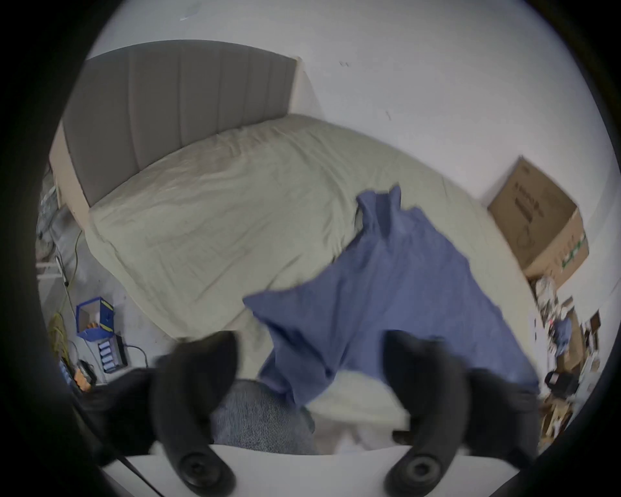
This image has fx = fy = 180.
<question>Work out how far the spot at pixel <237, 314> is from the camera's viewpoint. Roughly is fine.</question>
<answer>0.18 m</answer>
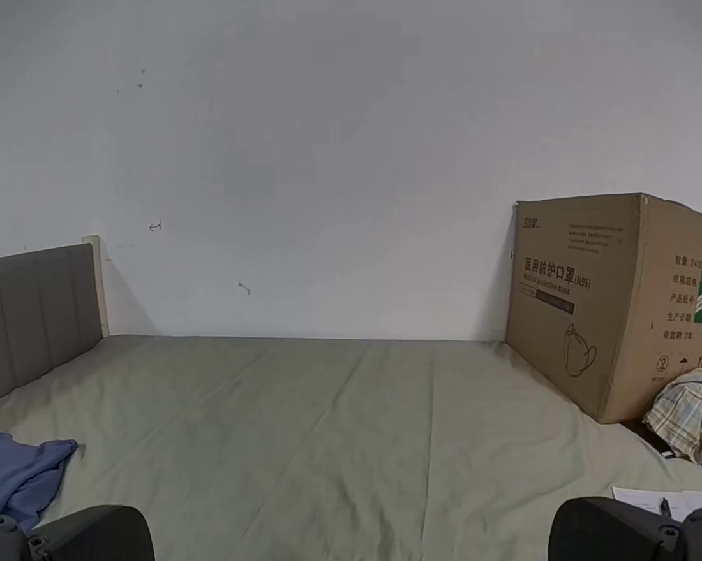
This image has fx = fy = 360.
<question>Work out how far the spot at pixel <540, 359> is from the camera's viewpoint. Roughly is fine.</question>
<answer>0.94 m</answer>
